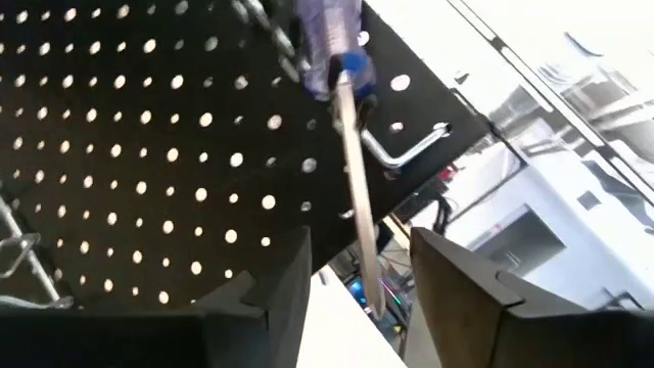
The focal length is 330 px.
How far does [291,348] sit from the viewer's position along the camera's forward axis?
0.264 feet

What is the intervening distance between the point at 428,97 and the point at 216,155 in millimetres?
107

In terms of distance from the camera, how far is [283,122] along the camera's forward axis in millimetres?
160

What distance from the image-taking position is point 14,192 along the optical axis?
19.7cm

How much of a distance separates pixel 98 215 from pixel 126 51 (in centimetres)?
9.3

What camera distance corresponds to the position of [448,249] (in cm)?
8.4

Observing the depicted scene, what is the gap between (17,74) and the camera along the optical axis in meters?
0.200

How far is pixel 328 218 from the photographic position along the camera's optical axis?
6.06 inches

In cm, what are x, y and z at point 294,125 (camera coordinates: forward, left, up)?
(15.8, 1.8, 2.9)

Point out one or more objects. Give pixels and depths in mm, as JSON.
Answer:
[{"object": "blue-handled screwdriver", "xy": [329, 41], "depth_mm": 133}, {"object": "metal hook", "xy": [395, 163], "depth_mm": 144}]

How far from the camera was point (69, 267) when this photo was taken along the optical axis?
0.186 meters

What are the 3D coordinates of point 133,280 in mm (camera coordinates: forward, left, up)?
(176, 107, -51)

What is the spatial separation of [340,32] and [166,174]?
0.381 ft

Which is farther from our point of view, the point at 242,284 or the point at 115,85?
the point at 115,85

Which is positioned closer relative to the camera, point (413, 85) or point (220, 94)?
point (413, 85)

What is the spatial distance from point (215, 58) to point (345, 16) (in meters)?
0.075

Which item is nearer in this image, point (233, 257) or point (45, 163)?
point (233, 257)

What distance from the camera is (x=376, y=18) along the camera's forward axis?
0.149 m
